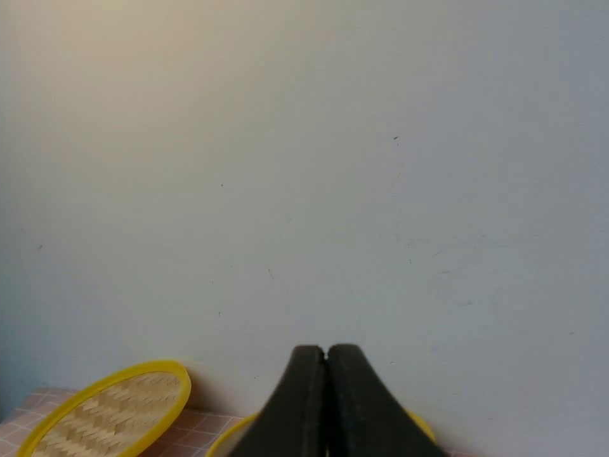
the pale wall at pixel (333, 159) vs point (134, 205) farther - point (134, 205)
point (301, 87) depth from viewpoint - 53 cm
more distant: point (243, 339) or point (366, 268) - point (243, 339)
camera-to-point (539, 381) distance - 50 cm
true distance the pale wall at pixel (333, 159) to point (539, 381) - 27 cm
further back: point (339, 358) or point (56, 281) - point (56, 281)
distance point (366, 268) to point (301, 87) - 18 cm
spatial distance point (243, 339) to point (339, 358) - 54 cm
